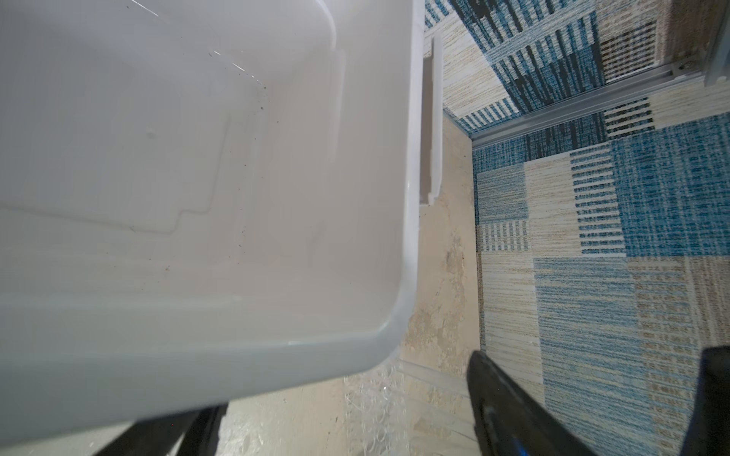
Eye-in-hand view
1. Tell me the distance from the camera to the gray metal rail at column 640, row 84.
478 mm
